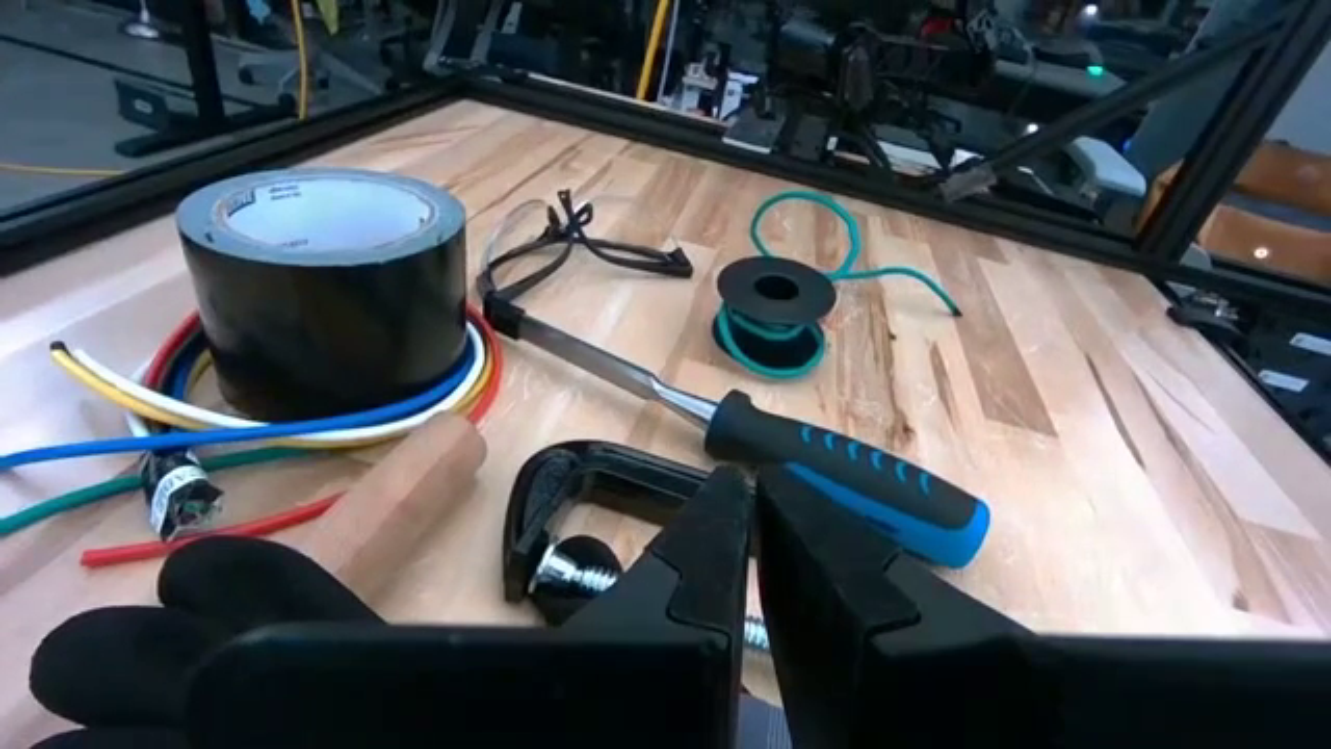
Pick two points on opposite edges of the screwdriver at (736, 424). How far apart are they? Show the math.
True size ≈ 25.5 cm
Edges: (485, 305), (979, 540)
Size in pixels = √((979 - 485)² + (540 - 305)²) = 547 px
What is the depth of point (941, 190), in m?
0.663
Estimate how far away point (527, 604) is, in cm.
22.8
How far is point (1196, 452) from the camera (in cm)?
40.1
